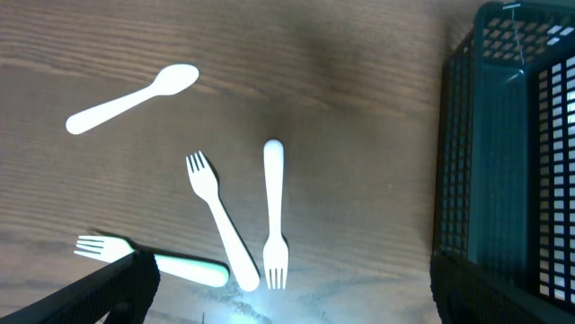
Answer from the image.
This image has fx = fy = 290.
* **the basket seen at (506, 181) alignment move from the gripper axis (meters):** 0.246 right and 0.091 down
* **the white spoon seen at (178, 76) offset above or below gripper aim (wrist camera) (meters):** 0.013 up
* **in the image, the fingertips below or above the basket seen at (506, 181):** below
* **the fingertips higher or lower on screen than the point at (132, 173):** lower
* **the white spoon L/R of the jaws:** left
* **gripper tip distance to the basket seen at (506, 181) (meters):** 0.339
